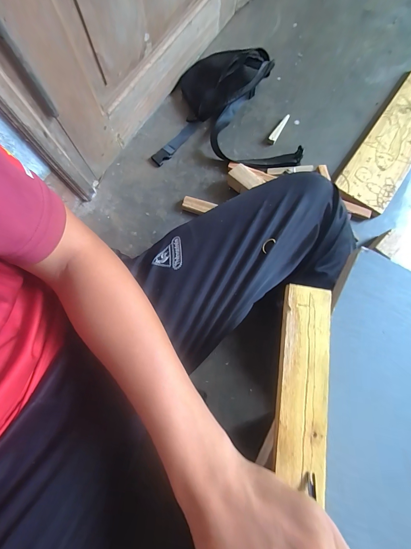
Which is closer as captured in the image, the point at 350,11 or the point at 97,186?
the point at 97,186

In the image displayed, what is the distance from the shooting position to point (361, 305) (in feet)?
0.844

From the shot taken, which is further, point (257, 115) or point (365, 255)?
point (257, 115)

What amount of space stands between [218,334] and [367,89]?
2.415ft

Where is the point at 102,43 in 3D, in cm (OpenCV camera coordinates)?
(-16.6, -36.8, 37.4)

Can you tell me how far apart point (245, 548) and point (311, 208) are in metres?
0.354

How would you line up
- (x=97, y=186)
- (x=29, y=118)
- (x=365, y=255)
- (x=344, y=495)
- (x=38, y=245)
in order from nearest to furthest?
1. (x=38, y=245)
2. (x=344, y=495)
3. (x=365, y=255)
4. (x=29, y=118)
5. (x=97, y=186)

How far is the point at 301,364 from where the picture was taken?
0.227m

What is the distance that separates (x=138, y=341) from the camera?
0.212 meters

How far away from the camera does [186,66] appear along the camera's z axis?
577mm

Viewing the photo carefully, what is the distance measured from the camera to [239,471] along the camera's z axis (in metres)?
0.194

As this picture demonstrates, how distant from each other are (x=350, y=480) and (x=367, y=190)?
53.6 cm

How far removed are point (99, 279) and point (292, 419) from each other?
21.1 centimetres

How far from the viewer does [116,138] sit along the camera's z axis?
0.505 m

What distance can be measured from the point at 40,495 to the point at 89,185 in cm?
48.3

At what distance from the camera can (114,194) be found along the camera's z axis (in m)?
0.527

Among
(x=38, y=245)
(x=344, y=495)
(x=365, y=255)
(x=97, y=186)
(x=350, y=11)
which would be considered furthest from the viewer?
(x=350, y=11)

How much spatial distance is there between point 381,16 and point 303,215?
2.801 ft

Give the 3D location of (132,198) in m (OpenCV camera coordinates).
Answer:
(-0.163, -0.166, 0.524)

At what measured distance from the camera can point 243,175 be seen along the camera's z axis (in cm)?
49.8

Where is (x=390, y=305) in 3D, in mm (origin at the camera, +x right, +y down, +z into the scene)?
(187, 31, 258)

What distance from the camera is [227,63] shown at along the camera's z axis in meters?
0.561

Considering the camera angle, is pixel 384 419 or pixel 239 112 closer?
pixel 384 419
